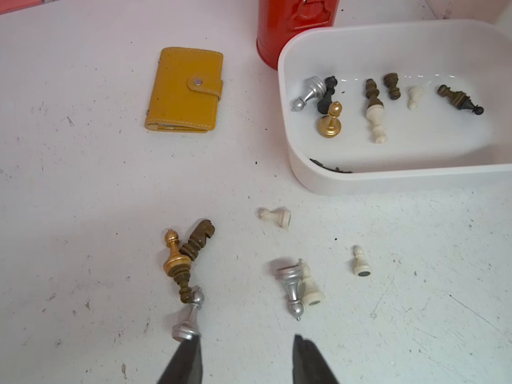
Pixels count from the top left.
Left or right: which way does the yellow wallet travel to reach the silver pawn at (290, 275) in this shot?
Answer:
right
For the yellow wallet to reach the silver pawn, which vertical direction in the image does it need to move?
Answer:
down
